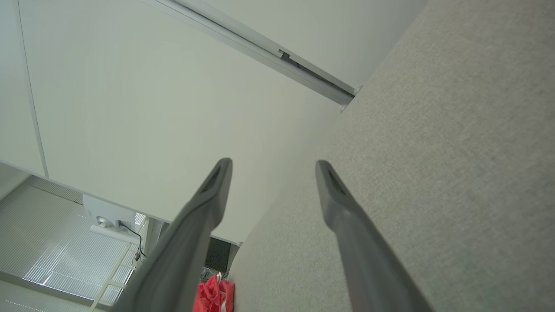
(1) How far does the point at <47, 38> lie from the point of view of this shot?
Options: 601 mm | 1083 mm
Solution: 601 mm
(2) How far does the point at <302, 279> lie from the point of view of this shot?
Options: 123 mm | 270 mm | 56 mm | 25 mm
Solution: 270 mm
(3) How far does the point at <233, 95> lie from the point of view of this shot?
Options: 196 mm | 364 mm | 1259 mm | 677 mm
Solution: 677 mm
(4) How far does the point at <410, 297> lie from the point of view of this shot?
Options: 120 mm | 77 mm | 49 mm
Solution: 49 mm
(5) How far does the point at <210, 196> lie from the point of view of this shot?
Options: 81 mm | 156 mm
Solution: 81 mm
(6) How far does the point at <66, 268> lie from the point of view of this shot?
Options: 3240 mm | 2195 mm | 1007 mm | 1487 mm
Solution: 2195 mm
